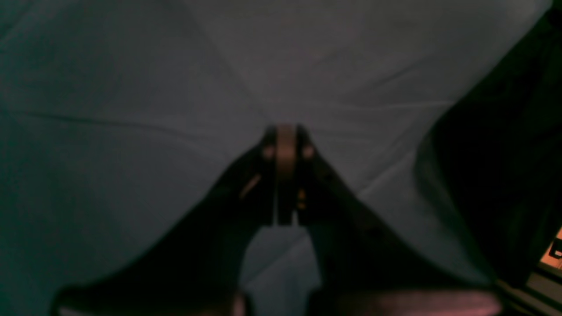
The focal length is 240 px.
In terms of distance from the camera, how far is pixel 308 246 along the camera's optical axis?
0.628 feet

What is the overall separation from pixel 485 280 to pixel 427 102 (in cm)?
18.5

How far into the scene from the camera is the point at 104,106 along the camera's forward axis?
15.5 centimetres

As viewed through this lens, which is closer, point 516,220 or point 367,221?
point 367,221

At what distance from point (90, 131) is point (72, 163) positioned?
0.082ft

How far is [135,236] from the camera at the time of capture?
0.552ft

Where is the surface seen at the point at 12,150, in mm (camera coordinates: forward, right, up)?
(149, -175, 6)

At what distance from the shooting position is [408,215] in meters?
0.20

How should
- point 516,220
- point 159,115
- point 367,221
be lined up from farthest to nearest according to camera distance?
1. point 516,220
2. point 159,115
3. point 367,221

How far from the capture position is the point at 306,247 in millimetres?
191

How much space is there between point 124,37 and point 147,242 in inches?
5.50

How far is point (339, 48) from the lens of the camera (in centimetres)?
17.7

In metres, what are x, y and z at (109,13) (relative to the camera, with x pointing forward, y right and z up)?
(0.150, -0.112, 0.094)

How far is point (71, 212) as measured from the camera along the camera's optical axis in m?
0.16

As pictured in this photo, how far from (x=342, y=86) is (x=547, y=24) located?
20.3 centimetres

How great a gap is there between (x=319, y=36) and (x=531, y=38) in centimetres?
19.4

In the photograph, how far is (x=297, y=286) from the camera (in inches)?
7.64

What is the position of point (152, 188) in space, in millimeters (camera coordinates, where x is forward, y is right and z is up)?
(166, -93, -19)

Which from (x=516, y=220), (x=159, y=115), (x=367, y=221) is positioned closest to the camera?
(x=367, y=221)

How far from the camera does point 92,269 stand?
16.6 centimetres

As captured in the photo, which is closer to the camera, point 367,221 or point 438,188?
point 367,221

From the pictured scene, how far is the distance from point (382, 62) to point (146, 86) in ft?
0.56
